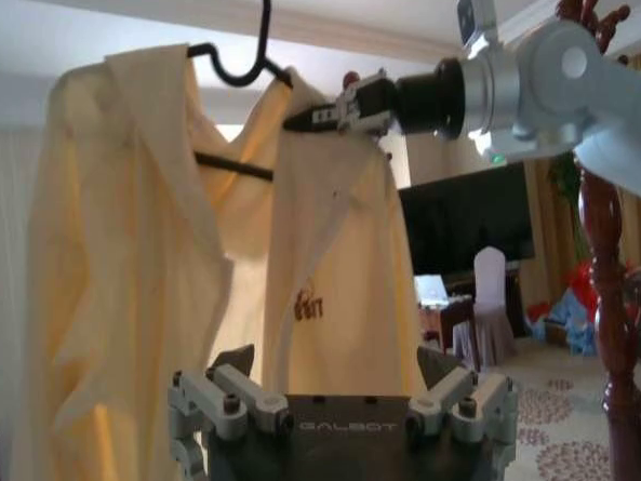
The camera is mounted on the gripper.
1. Compute the depth of the surface at (560, 268) in camera coordinates. [metres]
Estimated at 4.68 meters.
2. Compute the depth of the surface at (3, 128) in camera coordinates. [metres]
Estimated at 2.72 meters.
3. Compute the depth of the surface at (88, 25) in camera coordinates. [metres]
Estimated at 2.27 meters.
4. Compute the depth of the surface at (64, 58) in camera coordinates. [metres]
Estimated at 2.53 meters.
5. Compute the depth of the surface at (477, 237) in camera coordinates. [metres]
Estimated at 4.47 meters.
